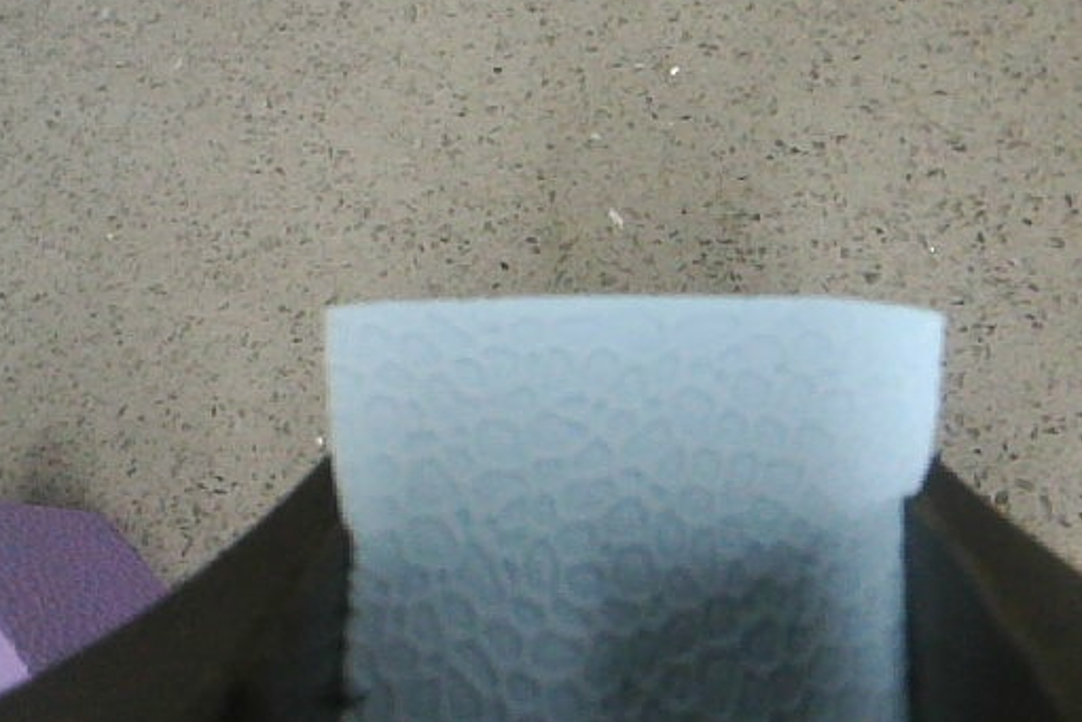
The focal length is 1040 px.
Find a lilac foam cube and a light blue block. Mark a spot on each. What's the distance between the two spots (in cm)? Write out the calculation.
Lilac foam cube: pixel (43, 579), depth ≈ 23.5 cm
Light blue block: pixel (621, 509), depth ≈ 9.2 cm
Offset in the image plane ≈ 13.9 cm
Depth offset = 23.5 − 9.2 = 14.3 cm
Straight-line distance = √(offset in the image plane² + depth offset²) = √(13.9² + 14.3²) = 19.9 cm
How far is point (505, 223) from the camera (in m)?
0.28
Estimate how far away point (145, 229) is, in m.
0.31
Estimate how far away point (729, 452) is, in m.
0.09
